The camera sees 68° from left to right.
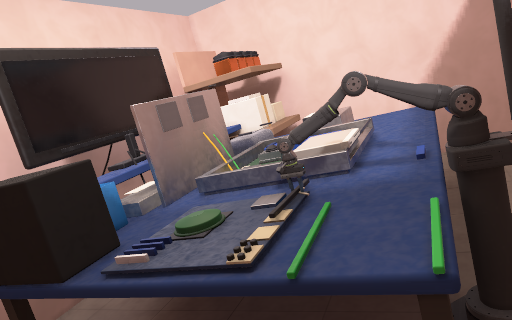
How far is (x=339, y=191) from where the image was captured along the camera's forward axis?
1733 millimetres

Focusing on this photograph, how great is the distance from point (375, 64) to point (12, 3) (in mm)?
3727

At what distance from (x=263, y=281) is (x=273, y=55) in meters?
4.311

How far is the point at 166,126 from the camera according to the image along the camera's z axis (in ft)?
8.132

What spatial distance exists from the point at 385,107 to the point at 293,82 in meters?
1.213

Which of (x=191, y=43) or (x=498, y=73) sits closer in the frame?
(x=498, y=73)

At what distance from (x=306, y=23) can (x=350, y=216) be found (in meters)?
3.893

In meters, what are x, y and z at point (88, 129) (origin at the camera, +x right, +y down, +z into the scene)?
(-1.257, -0.229, 2.866)

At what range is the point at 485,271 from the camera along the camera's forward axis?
1.582m

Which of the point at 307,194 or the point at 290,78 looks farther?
the point at 290,78

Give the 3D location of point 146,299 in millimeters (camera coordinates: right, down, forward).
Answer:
(-828, 1055, 2888)

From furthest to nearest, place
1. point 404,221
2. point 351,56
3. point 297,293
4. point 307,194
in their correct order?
point 351,56 → point 307,194 → point 404,221 → point 297,293

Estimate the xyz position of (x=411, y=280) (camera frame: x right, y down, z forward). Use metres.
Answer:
(0.381, 0.296, 0.937)

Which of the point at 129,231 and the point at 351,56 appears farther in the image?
the point at 351,56

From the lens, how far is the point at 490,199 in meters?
1.491

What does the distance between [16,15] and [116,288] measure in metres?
2.785

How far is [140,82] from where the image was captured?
3.465 metres

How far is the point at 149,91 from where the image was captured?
355.3cm

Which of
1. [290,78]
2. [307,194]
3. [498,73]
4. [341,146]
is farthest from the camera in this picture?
[290,78]

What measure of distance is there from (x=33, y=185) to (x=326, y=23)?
404.8cm

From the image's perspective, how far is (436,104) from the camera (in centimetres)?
149.9

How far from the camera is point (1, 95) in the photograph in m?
2.348

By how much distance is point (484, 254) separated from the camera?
5.122 ft
